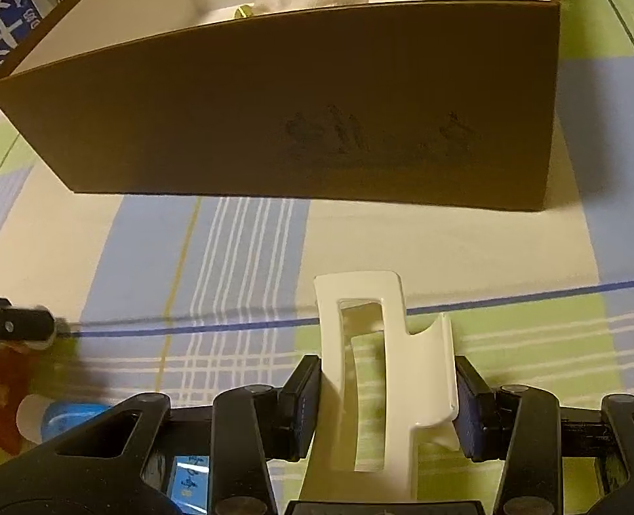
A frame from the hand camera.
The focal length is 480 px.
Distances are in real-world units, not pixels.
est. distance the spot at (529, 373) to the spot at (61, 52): 382 mm
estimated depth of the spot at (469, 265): 228 mm
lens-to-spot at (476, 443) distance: 95 mm
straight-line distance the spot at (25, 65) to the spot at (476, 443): 363 mm
